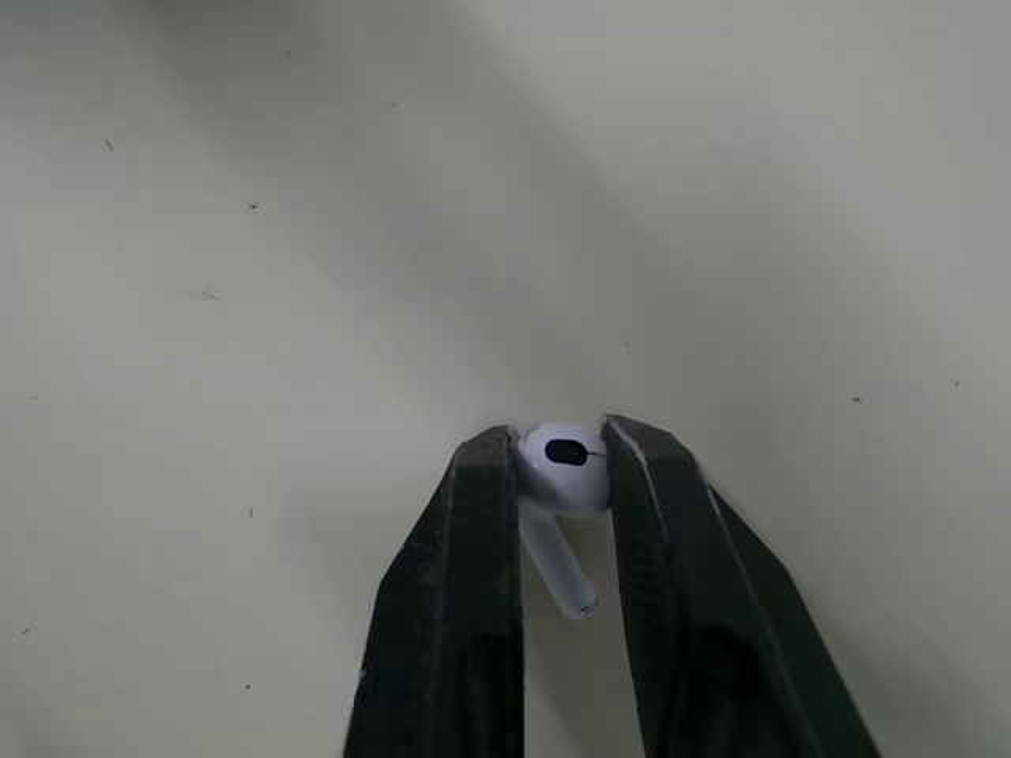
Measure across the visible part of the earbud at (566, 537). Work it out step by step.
True size ≈ 3.1 cm
Edge pixels: (557, 424), (574, 617)
Apparent size = sqrt((574 - 557)^2 + (617 - 424)^2) = 194 px
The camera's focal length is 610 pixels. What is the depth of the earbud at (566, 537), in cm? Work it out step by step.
Distance = focal length * true size / apparent size = 610 * 3.1 / 194 = 9.7 cm
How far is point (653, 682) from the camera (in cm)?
6.9
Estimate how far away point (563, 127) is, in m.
0.125
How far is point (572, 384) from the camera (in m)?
0.115
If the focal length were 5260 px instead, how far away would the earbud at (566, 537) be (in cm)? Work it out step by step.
Distance = focal length * true size / apparent size = 5260 * 3.1 / 194 = 84.1 cm
